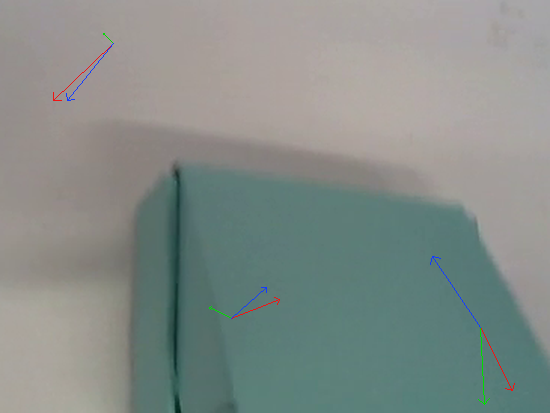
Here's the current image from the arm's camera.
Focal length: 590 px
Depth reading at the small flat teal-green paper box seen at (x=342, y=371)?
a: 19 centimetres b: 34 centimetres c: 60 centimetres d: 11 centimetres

a: 19 centimetres

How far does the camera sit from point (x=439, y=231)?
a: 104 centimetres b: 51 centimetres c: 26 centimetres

c: 26 centimetres

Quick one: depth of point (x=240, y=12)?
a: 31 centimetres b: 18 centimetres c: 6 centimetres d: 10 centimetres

a: 31 centimetres

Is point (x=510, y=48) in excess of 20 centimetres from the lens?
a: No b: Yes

b: Yes

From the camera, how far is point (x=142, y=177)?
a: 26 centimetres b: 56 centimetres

a: 26 centimetres

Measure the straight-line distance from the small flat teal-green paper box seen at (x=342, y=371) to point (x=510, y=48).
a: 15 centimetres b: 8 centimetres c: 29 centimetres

c: 29 centimetres

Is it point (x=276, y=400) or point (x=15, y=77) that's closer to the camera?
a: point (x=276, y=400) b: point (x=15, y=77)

a: point (x=276, y=400)

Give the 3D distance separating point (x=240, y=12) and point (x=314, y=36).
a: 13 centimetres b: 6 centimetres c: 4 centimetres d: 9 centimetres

c: 4 centimetres

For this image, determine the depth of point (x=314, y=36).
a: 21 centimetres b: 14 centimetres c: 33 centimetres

c: 33 centimetres

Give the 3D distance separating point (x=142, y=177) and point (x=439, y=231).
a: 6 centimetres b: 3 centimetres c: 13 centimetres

c: 13 centimetres

